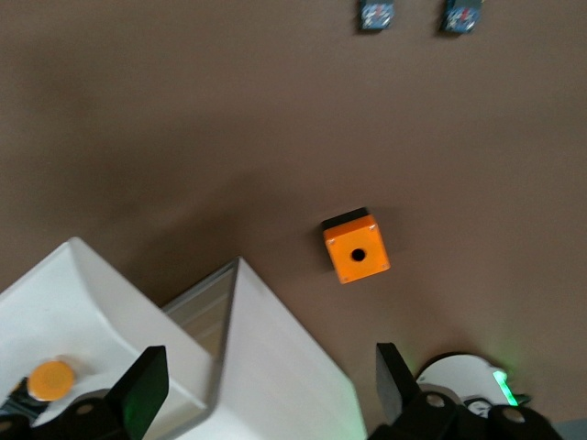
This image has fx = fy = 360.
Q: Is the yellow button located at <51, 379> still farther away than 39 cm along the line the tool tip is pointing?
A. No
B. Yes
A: A.
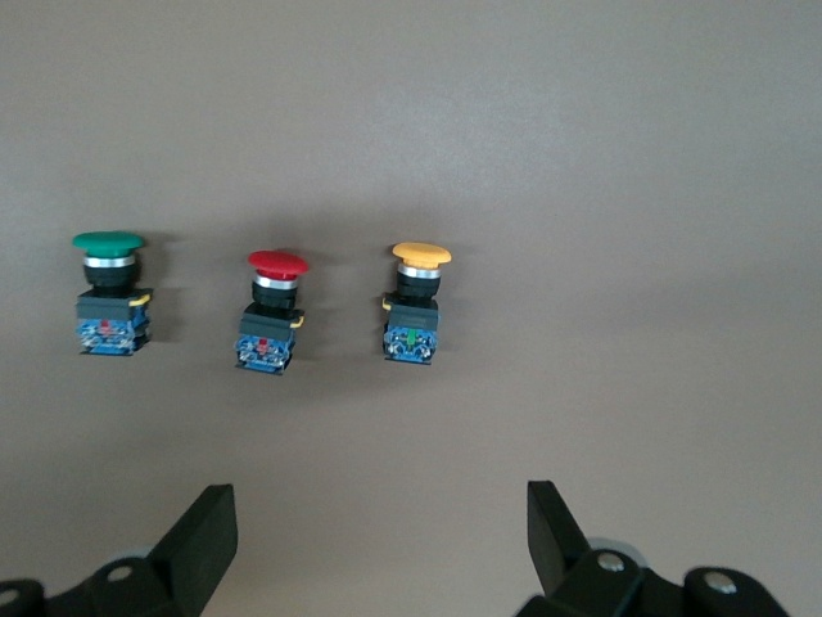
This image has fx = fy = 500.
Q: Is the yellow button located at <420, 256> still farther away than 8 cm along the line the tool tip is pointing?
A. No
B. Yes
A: B.
